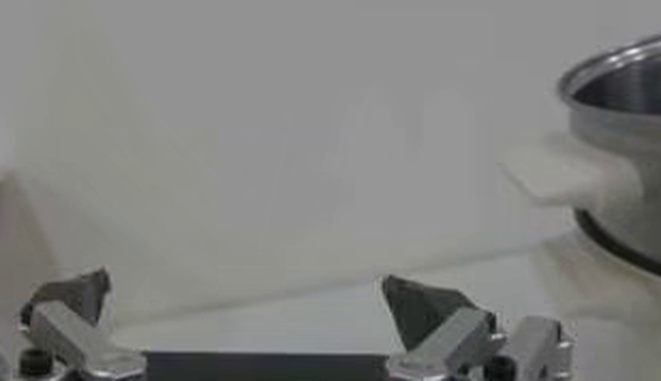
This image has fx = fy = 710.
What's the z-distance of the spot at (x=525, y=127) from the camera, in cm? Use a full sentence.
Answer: From where the picture was taken, the spot at (x=525, y=127) is about 70.9 centimeters away.
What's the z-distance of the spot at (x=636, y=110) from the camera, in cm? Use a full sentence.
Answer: From where the picture was taken, the spot at (x=636, y=110) is about 46.2 centimeters away.
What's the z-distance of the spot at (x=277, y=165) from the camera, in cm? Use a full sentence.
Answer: From where the picture was taken, the spot at (x=277, y=165) is about 71.6 centimeters away.
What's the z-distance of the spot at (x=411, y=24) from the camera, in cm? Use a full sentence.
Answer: From where the picture was taken, the spot at (x=411, y=24) is about 67.7 centimeters away.
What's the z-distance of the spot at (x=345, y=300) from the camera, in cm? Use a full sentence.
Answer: From where the picture was taken, the spot at (x=345, y=300) is about 71.4 centimeters away.
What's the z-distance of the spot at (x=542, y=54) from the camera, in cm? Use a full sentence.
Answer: From where the picture was taken, the spot at (x=542, y=54) is about 68.8 centimeters away.
